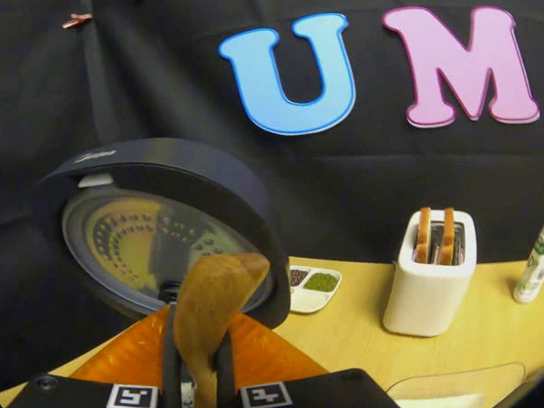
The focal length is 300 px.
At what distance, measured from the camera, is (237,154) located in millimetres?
739

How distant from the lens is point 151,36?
648 mm

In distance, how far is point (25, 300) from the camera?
2.444ft

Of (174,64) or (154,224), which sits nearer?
(154,224)

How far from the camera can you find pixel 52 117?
0.64 metres

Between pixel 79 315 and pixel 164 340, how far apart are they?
4.057 feet

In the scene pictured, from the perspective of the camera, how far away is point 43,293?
812 millimetres

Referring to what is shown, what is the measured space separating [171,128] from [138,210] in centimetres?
59.1

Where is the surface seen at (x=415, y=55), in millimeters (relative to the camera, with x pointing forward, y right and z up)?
(522, 353, 354)

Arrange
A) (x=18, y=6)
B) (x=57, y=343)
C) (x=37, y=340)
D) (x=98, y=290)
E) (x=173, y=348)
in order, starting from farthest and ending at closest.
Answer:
(x=57, y=343)
(x=37, y=340)
(x=18, y=6)
(x=98, y=290)
(x=173, y=348)

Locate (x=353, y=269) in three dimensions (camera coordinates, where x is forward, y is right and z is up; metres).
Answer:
(0.668, 0.200, -0.175)

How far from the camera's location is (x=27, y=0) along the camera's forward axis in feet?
1.46

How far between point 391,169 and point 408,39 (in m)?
0.34

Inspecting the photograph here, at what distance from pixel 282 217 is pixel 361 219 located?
21.0cm

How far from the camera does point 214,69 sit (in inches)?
26.13

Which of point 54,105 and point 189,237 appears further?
point 54,105

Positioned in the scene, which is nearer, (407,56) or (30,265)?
(407,56)

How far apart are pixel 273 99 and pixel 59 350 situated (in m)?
1.34

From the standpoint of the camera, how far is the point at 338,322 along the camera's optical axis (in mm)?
498

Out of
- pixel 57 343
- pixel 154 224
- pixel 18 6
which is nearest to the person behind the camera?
pixel 154 224

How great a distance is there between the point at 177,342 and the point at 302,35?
708mm

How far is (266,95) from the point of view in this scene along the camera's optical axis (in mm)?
662

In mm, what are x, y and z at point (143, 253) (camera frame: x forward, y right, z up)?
(222, -104, -49)
